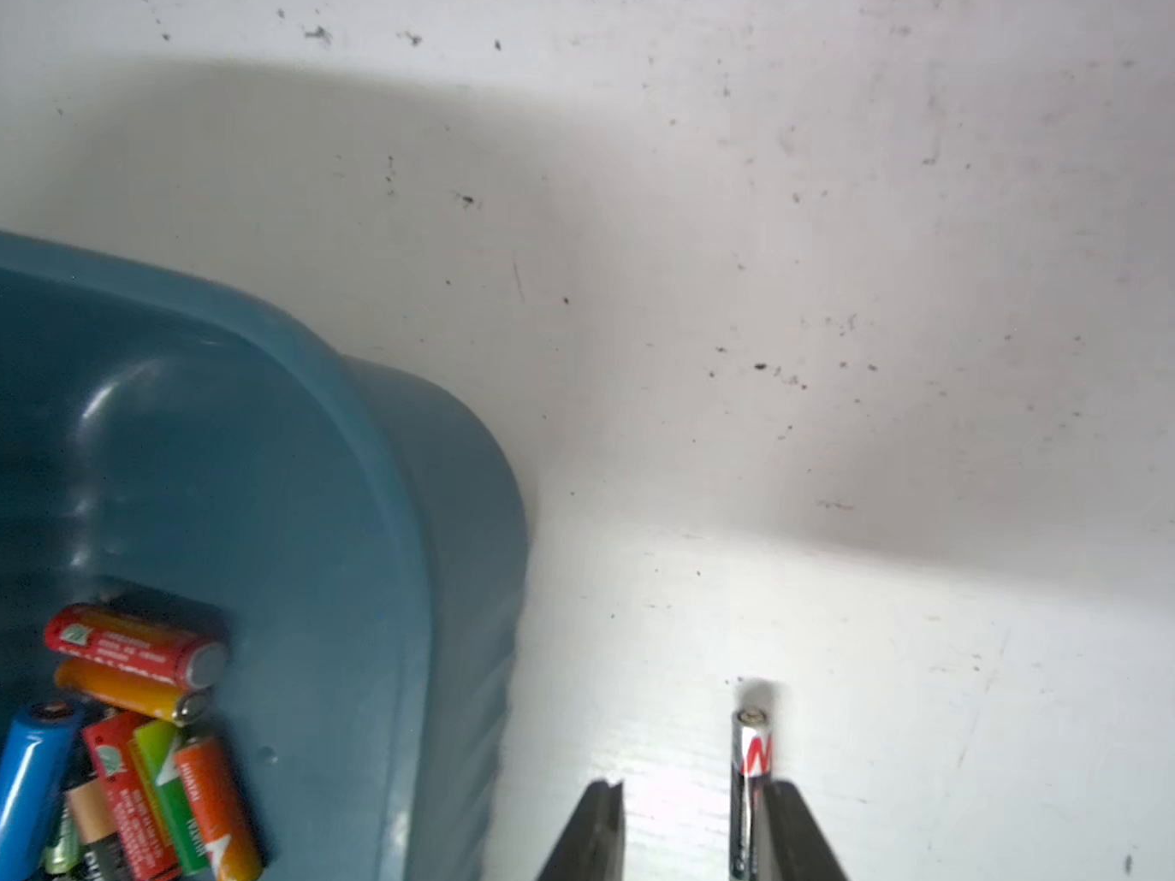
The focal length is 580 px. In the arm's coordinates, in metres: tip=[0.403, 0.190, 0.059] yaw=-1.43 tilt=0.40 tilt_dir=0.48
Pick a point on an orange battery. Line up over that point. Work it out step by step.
Orange battery: pixel (204, 769)
Where the gripper would land: (707, 677)
Gap right in the picture ~ -0.145 m
Gap up in the picture ~ -0.032 m
Picture right, in the arm's axes = (cos(yaw), sin(yaw)) = (cos(-1.43), sin(-1.43)) = (0.140, -0.990)
Picture up, in the arm's axes = (-sin(yaw), cos(yaw)) = (0.990, 0.140)
Move = gap right * picture right + gap up * picture up = -0.145 * (0.140, -0.990) + (-0.032) * (0.990, 0.140) = (-0.052, 0.139) m
New position = tip + move = (0.403, 0.190) + (-0.052, 0.139) = (0.351, 0.329) m
Length of the move = sqrt((-0.052)**2 + 0.139**2) = 0.148 m
Lined up already (within 0.02 m)? 0.148 >= 0.02, so no
